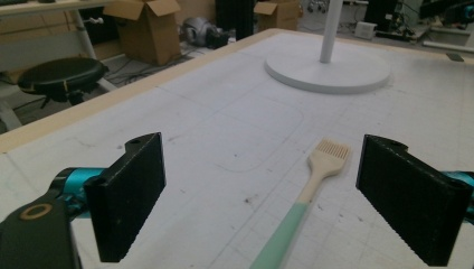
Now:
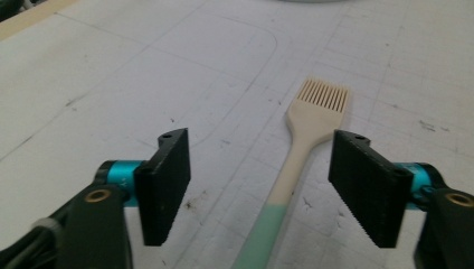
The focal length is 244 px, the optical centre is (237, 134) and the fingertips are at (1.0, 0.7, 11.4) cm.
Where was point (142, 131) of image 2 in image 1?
[216, 159]
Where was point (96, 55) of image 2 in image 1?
[185, 113]
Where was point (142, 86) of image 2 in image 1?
[215, 134]
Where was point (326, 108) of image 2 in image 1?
[334, 156]
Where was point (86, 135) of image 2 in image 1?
[182, 158]
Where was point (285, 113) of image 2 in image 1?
[307, 158]
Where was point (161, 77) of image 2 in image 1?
[227, 130]
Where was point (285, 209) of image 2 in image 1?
[305, 207]
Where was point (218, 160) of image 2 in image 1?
[265, 179]
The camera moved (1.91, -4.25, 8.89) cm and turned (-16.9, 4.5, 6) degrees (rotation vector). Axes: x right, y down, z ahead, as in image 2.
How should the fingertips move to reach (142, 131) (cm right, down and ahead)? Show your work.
Same point in image 1: (216, 159)
Lens distortion: small
With the camera's turn undone = (216, 159) rotated by (16.9, -4.5, -6) degrees = (195, 90)
Disparity in x = 195 − 142 = 53 px
Pixels from centre = 195 − 237 = -42 px
Depth = (focal length × move right − pixels from centre × move ahead) ÷ disparity = (244 × 1.91 − (-42) × 8.89) ÷ 53 = (466.04 − (-373.38)) ÷ 53 = 839.42 ÷ 53 = 15.8 cm
Right of the camera = (x − centre x) × depth ÷ focal length = (142 − 237) × 15.8 ÷ 244 = -6.2 cm
Down from the camera = (y − centre y) × depth ÷ focal length = (131 − 134) × 15.8 ÷ 244 = -0.2 cm
From the fingertips = (right, down, depth) − fingertips = (-6.2, -0.2, 15.8) − (1.0, 0.7, 11.4) = (-7.2, -0.9, 4.4) cm
Would closing now pinch that exact spot? no
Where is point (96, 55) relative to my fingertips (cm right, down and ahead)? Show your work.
Same point in image 1: (185, 113)
Lens distortion: small
With the camera's turn undone = (185, 113) rotated by (16.9, -4.5, -6) degrees = (154, 42)
Disparity in x = 154 − 96 = 58 px
Pixels from centre = 154 − 237 = -83 px
Depth = (focal length × move right − pixels from centre × move ahead) ÷ disparity = (244 × 1.91 − (-83) × 8.89) ÷ 58 = (466.04 − (-737.87)) ÷ 58 = 1203.91 ÷ 58 = 20.8 cm
Right of the camera ≈ -12.2 cm
Down from the camera ≈ -6.8 cm
From the fingertips = (right, down, depth) − fingertips = (-12.2, -6.8, 20.8) − (1.0, 0.7, 11.4) = (-13.2, -7.5, 9.4) cm
Would closing now pinch that exact spot? no
